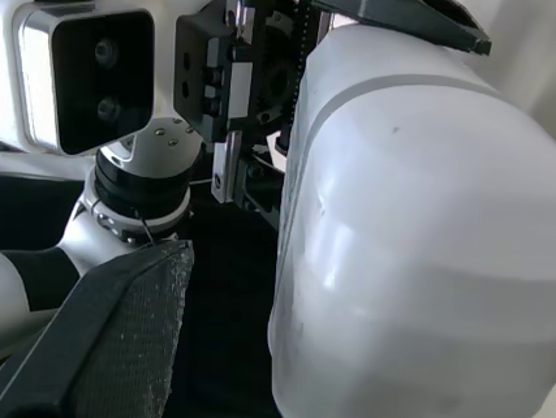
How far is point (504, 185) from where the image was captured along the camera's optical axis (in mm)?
66

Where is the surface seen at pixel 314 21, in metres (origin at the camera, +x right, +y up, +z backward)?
(0.012, 0.058, -0.159)

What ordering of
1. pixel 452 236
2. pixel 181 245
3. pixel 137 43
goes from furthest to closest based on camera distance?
pixel 137 43 > pixel 181 245 > pixel 452 236

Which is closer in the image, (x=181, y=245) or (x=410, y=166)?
(x=410, y=166)

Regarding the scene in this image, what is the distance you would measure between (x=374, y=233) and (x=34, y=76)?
0.123 meters

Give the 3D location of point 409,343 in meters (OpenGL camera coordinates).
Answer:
(0.017, -0.018, -0.066)

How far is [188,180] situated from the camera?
33.0cm

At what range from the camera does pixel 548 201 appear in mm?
68

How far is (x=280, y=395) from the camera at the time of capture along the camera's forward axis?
0.087 meters

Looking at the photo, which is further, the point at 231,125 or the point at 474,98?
the point at 231,125

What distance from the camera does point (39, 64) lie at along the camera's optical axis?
145 millimetres

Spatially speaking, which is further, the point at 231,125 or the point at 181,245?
the point at 231,125

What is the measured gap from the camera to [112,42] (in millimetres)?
159

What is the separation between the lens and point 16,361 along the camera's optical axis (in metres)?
0.063

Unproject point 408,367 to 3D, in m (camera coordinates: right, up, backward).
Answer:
(0.018, -0.021, -0.067)

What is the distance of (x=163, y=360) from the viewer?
0.084 m

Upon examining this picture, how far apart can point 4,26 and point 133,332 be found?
11.0cm

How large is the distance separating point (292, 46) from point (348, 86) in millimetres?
86

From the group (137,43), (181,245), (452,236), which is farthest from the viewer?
(137,43)

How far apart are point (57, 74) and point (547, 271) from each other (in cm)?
13.5

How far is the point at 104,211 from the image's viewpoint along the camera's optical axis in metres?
0.331

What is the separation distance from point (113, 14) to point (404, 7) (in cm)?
8.9

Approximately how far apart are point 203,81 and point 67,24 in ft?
0.134
